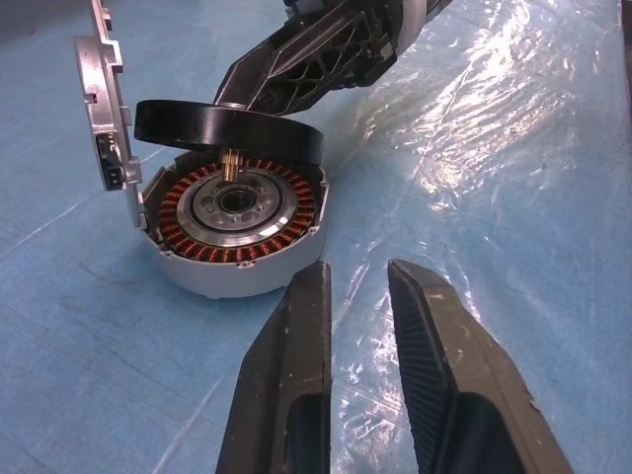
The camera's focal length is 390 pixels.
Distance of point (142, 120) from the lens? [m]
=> Looks like 0.149 m.
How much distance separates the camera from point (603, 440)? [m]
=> Looks like 0.148 m.
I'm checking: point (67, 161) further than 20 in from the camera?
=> no
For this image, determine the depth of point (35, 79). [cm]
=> I'd say 34.4 cm.
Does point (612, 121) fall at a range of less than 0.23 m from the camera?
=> no
